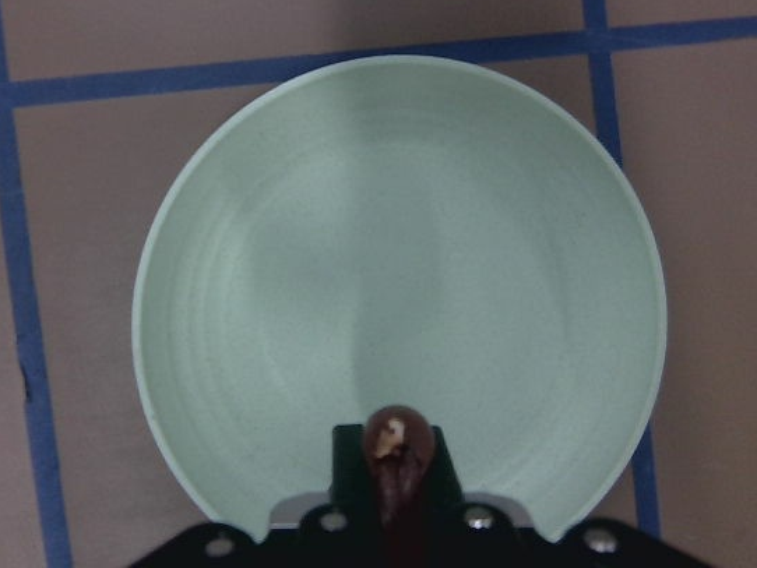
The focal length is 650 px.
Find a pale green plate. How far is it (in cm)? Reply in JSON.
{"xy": [402, 229], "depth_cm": 27.8}
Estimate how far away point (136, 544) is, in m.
0.277
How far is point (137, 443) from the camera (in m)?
0.277
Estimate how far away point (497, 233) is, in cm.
28.0
